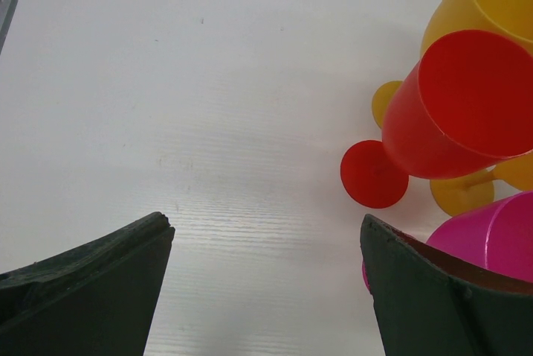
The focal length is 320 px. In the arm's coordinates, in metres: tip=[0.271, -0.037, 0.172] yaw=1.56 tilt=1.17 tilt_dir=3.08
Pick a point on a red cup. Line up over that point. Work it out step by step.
Red cup: pixel (472, 111)
Spot straight below the gripper: (250, 247)
Error right in the picture ≈ 0.144 m
Error up in the picture ≈ 0.083 m
Picture right, in the arm's axes = (cos(yaw), sin(yaw)) = (cos(1.56), sin(1.56)) = (0.011, 1.000)
Picture up, in the arm's axes = (-sin(yaw), cos(yaw)) = (-1.000, 0.011)
Move = error right · picture right + error up · picture up = 0.144 · (0.011, 1.000) + 0.083 · (-1.000, 0.011) = (-0.081, 0.145) m
New position = tip + move = (0.271, -0.037) + (-0.081, 0.145) = (0.190, 0.108) m
Length of the move = √((-0.081)² + 0.145²) = 0.166 m
Lined up before the move (within 0.02 m)? 0.166 ≥ 0.02, so no
